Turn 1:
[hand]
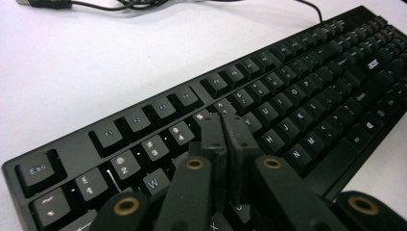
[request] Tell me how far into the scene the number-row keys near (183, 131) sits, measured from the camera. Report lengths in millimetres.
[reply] approx. 135 mm
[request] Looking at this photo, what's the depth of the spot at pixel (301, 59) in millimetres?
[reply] approx. 199 mm
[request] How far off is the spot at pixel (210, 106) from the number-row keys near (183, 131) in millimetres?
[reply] approx. 30 mm
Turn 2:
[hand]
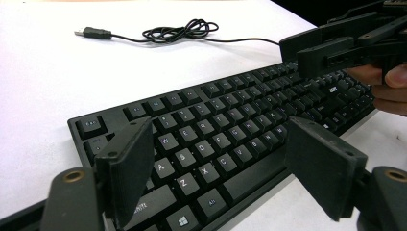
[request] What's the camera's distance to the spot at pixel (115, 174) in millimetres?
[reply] approx. 66 mm
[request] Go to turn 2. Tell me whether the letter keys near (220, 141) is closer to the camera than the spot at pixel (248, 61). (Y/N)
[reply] Y
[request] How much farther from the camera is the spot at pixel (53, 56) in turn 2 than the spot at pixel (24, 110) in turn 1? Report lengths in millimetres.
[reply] 96 mm
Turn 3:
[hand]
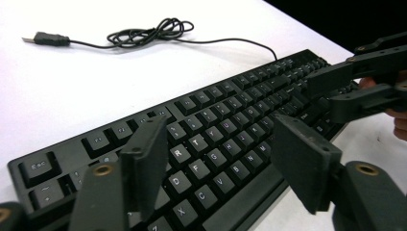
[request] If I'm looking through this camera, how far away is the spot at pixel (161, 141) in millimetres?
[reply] approx. 89 mm
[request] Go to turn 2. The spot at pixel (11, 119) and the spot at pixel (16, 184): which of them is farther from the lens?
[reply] the spot at pixel (11, 119)
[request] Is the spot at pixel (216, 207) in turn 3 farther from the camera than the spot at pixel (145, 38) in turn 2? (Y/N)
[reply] N
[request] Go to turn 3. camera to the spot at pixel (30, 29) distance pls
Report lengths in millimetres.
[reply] approx. 254 mm
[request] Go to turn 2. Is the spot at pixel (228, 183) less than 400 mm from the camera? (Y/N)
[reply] Y
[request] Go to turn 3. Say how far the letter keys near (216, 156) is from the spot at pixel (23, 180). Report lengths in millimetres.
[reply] approx. 131 mm
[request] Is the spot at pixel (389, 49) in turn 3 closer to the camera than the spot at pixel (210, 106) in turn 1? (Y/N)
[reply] N
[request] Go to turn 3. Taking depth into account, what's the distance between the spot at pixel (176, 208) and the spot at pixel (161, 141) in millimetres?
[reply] approx. 72 mm
